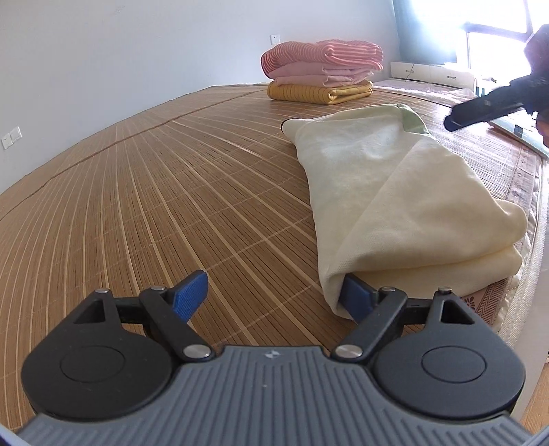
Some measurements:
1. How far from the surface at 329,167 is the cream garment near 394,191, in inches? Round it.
3
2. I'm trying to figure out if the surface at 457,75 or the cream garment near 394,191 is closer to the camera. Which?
cream garment near 394,191
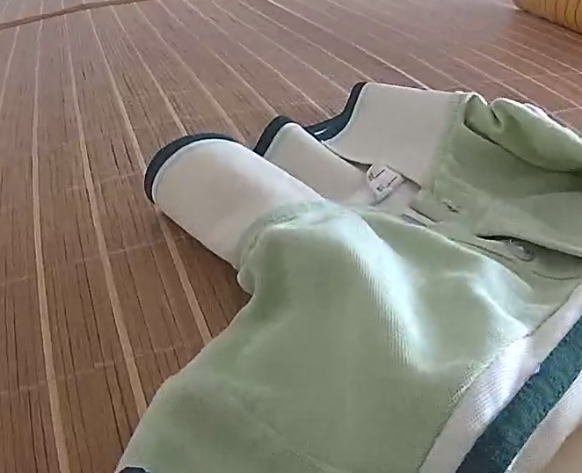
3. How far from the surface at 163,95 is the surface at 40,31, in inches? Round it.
12
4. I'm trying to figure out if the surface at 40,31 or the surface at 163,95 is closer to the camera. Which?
surface at 163,95
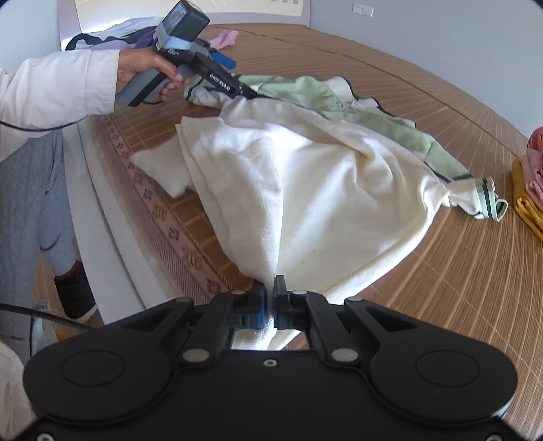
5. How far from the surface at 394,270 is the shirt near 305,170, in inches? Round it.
4
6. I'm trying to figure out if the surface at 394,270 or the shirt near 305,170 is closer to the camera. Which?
surface at 394,270
